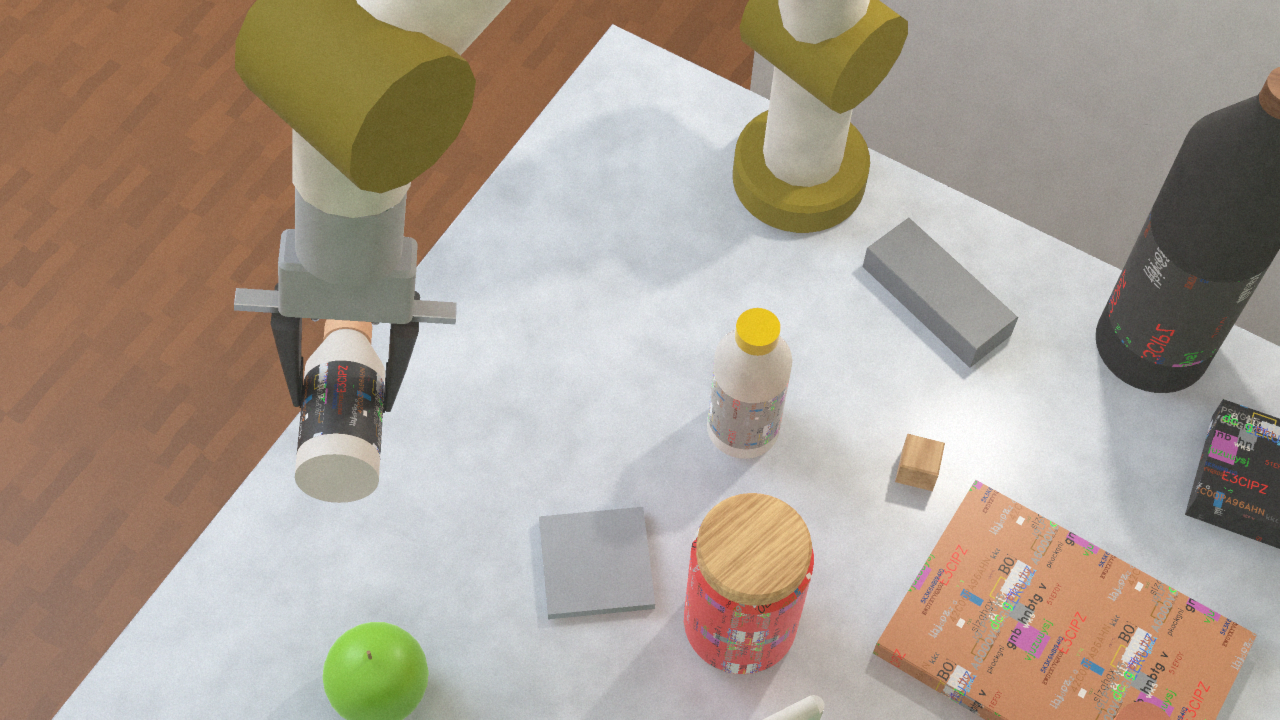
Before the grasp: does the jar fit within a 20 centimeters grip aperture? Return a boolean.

true

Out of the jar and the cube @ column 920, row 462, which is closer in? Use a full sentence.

The jar and the cube @ column 920, row 462 differ in depth, and the closer of them is the jar.

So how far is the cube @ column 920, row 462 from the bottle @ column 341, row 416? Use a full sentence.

The segment joining the cube @ column 920, row 462 and the bottle @ column 341, row 416 has a length of 43.7 centimeters.

